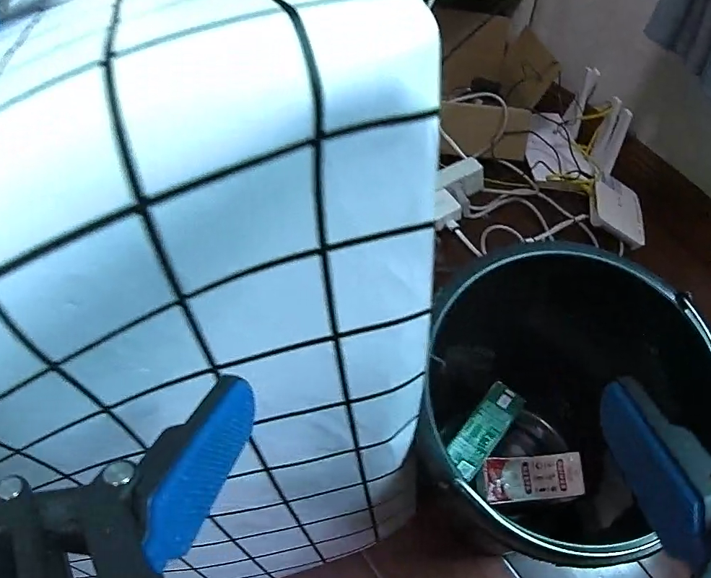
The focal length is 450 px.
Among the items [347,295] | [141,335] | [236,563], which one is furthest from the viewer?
[236,563]

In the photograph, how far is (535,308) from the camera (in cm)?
36.4

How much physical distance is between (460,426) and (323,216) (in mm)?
381

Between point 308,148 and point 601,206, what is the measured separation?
0.680 metres

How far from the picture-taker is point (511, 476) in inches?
16.06

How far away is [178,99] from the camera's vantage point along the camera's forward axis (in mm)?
86

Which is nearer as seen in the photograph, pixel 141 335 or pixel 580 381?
pixel 141 335

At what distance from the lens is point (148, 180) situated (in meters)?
0.089

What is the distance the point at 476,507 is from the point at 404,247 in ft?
0.482

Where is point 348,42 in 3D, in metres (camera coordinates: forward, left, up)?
(0.097, 0.003, 0.060)

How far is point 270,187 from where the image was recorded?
10.9 cm

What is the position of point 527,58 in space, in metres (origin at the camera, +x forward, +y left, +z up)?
(0.749, -0.333, 0.461)

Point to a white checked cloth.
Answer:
(147,199)

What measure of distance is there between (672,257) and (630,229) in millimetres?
101

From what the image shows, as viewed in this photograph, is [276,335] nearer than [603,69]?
Yes

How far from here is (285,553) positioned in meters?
0.278

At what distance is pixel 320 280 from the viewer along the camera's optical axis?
14.3cm

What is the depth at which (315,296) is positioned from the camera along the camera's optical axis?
0.147 m
